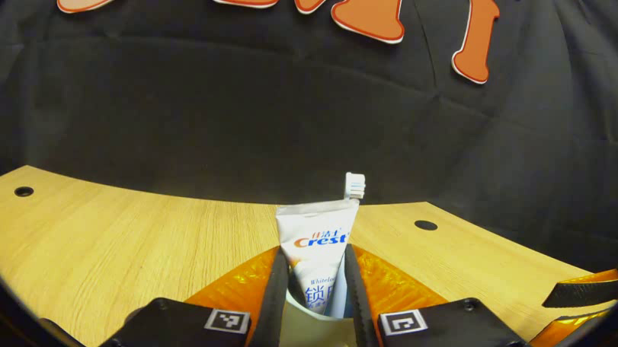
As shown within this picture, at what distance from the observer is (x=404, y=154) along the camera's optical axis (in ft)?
1.80

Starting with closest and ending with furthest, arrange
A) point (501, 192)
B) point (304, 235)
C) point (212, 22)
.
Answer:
point (304, 235) < point (212, 22) < point (501, 192)

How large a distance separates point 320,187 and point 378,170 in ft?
0.47

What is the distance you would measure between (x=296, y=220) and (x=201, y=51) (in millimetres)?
371

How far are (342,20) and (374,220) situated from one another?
465mm

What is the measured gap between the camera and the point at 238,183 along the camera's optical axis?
1.586 ft

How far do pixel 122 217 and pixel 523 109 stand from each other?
1.09m

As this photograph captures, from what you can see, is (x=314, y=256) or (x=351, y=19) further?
(x=351, y=19)

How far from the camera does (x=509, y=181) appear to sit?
24.11 inches

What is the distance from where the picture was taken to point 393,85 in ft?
1.49

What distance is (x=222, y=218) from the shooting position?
0.44 m

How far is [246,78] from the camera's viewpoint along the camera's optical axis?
0.38 m

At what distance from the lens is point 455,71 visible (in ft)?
1.53

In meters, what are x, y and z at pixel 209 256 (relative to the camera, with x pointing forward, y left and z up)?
(0.319, 0.145, -0.142)

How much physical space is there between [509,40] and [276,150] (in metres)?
0.78

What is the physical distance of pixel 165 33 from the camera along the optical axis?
11.56 inches

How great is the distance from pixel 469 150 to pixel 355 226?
0.44m

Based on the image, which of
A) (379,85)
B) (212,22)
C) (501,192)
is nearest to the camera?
(212,22)

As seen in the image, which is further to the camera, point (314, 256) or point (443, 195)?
point (443, 195)

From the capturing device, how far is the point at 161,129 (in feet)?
1.26

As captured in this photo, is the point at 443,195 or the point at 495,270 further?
the point at 443,195

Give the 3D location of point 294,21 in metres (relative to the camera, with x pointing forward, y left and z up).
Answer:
(0.344, 0.028, 0.295)

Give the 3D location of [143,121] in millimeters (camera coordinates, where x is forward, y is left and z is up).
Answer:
(364, 305, 99)
